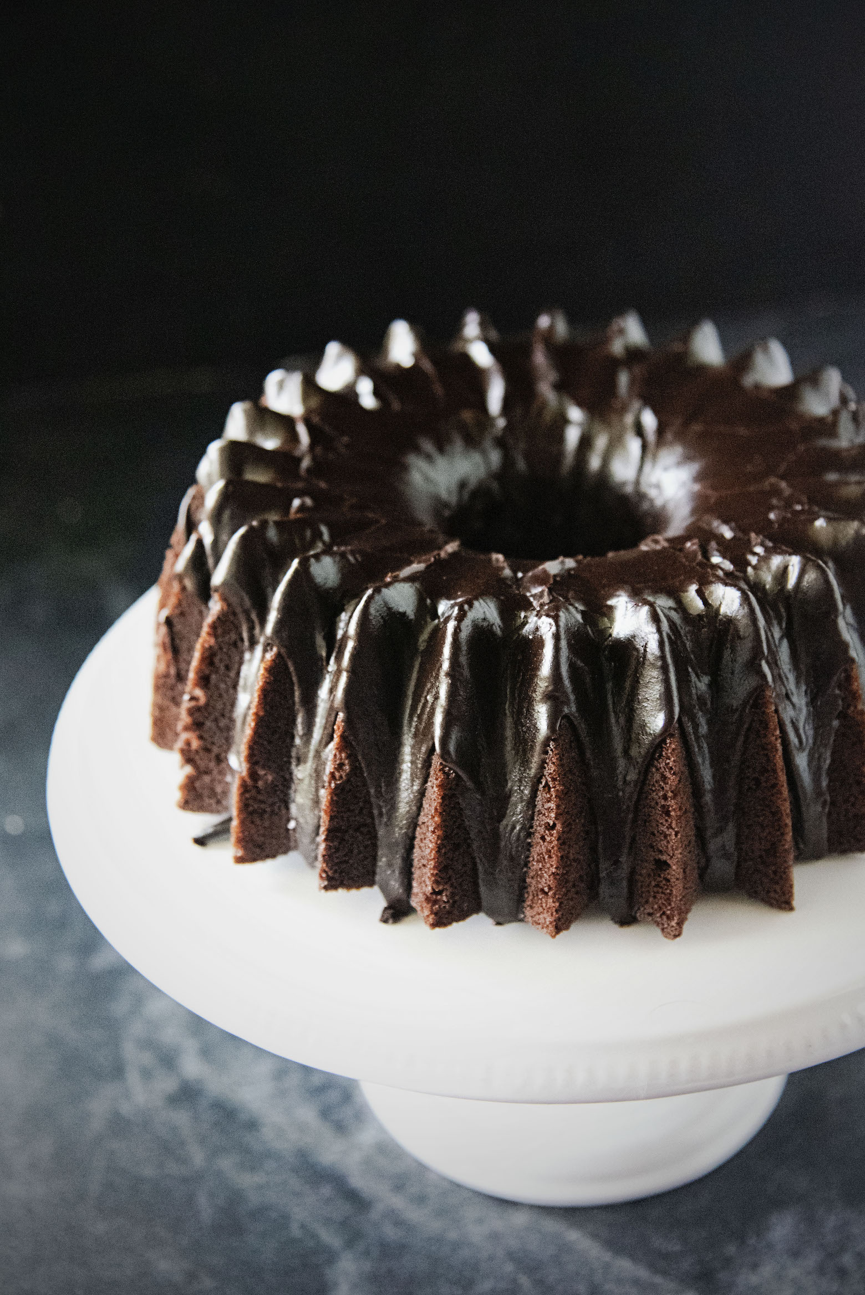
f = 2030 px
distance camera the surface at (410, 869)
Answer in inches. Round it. Around 22 in.
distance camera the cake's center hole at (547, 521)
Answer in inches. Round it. Around 26 in.
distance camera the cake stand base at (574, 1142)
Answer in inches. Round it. Around 24 in.
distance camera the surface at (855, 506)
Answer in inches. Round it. Around 23 in.
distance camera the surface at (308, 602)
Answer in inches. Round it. Around 22 in.
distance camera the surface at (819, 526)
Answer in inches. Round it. Around 23 in.
